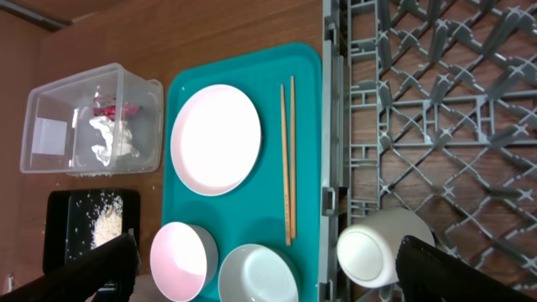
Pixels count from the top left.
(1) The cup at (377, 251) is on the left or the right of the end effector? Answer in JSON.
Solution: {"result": "right"}
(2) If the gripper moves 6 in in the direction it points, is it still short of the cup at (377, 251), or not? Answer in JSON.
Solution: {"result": false}
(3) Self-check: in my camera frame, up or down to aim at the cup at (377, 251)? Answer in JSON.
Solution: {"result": "down"}
